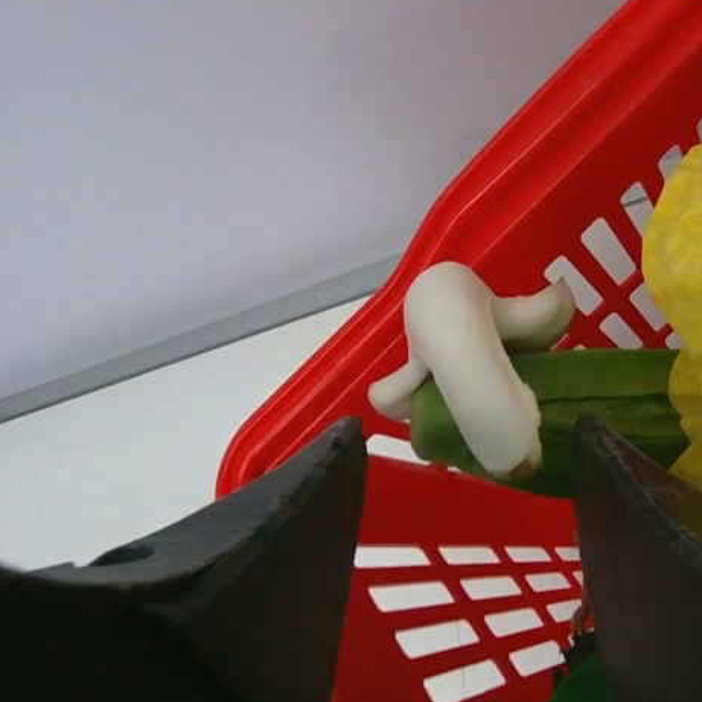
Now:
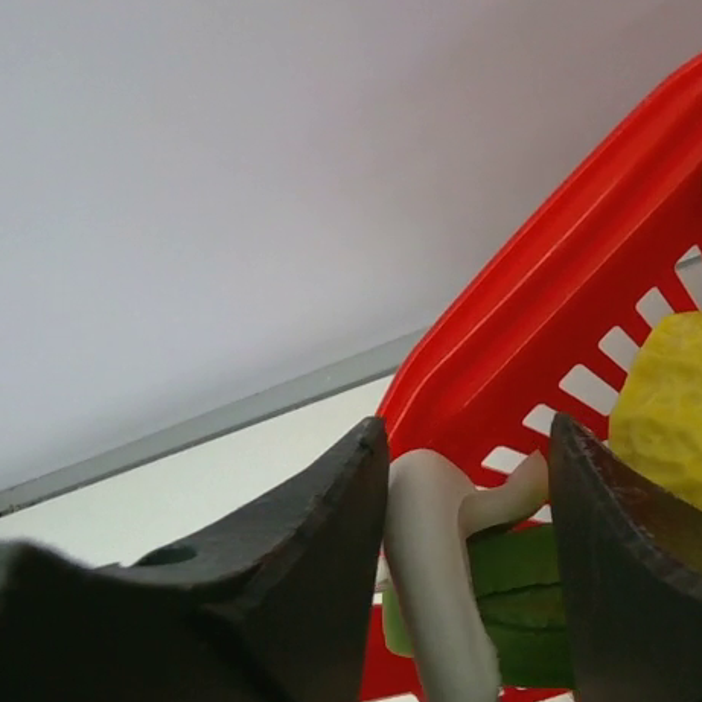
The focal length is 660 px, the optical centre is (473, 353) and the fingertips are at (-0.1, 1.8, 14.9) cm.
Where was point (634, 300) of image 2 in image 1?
[661, 151]
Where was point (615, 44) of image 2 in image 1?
out of view
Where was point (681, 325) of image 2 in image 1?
out of view
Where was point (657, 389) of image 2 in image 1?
[691, 203]
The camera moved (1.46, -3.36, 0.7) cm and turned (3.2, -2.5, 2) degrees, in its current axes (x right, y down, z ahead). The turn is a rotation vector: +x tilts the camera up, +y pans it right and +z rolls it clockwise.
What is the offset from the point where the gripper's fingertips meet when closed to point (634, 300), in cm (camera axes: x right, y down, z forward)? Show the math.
Same point in image 1: (661, 151)
Lens distortion: small
With the camera's turn undone = (661, 151) rotated by (-3.2, 2.5, -2) degrees = (683, 181)
Disparity in y = 181 - 300 = -119 px
Pixels from centre = 181 - 353 = -172 px
Depth = (focal length × move down - pixels from centre × move ahead) / disparity = (660 × (-3.36) - (-172) × 0.7) / (-119) = (-2217.6 - (-120.4)) / (-119) = -2097.2 / (-119) = 17.6 cm
Right of the camera = (x - centre x) × depth / focal length = (634 - 473) × 17.6 / 660 = 4.3 cm
Down from the camera = (y - centre y) × depth / focal length = (300 - 353) × 17.6 / 660 = -1.4 cm
Offset = (right, down, depth) - fingertips = (4.3, -1.4, 17.6) - (-0.1, 1.8, 14.9) = (4.4, -3.2, 2.7) cm
Between the fingers? no
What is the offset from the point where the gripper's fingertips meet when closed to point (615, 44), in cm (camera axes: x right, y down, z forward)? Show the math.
Same point in image 1: out of view, so can't triangulate
Depth ≈ 29.5 cm
Right of the camera = (x - centre x) × depth / focal length = (615 - 473) × 29.5 / 660 = 6.3 cm
Down from the camera = (y - centre y) × depth / focal length = (44 - 353) × 29.5 / 660 = -13.8 cm
Offset = (right, down, depth) - fingertips = (6.3, -13.8, 29.5) - (-0.1, 1.8, 14.9) = (6.4, -15.6, 14.6) cm
Between the fingers? no
